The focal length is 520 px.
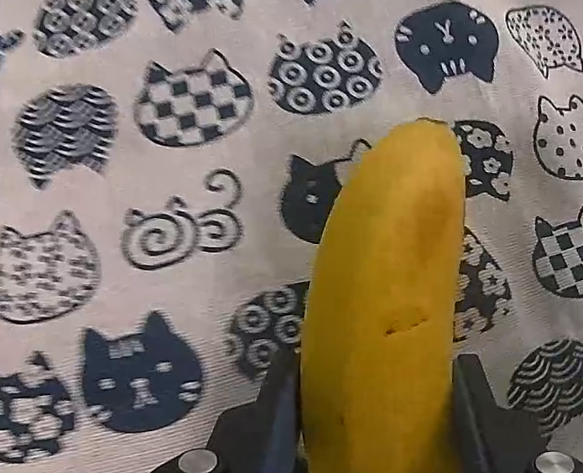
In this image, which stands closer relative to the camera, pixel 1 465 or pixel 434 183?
pixel 434 183

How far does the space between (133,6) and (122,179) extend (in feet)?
0.22

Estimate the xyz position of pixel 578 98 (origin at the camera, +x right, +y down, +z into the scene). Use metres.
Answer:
(0.117, -0.058, 0.184)

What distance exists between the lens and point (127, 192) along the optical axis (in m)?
0.17

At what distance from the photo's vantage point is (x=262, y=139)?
176mm

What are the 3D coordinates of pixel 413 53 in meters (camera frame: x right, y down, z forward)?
(0.045, -0.070, 0.182)

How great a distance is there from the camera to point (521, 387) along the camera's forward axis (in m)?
0.15

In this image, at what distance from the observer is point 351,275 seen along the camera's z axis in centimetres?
10.3

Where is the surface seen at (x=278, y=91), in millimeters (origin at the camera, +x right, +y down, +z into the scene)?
(-5, -52, 179)

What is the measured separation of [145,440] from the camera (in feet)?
0.48

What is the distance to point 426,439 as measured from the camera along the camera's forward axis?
97mm

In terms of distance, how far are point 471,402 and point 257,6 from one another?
156mm

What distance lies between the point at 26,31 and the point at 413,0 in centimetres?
15.4

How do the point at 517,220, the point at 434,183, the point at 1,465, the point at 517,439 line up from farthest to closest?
the point at 517,220 → the point at 1,465 → the point at 434,183 → the point at 517,439

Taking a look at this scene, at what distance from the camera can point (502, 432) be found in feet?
0.27

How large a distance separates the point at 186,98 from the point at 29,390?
0.11m

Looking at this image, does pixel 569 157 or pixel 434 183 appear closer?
pixel 434 183

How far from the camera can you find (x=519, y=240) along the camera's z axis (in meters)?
0.17

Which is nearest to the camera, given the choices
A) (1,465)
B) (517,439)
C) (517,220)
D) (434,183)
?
(517,439)

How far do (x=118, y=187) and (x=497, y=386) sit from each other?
0.470 ft

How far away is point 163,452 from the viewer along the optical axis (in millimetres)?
147

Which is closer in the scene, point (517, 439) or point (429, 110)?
point (517, 439)
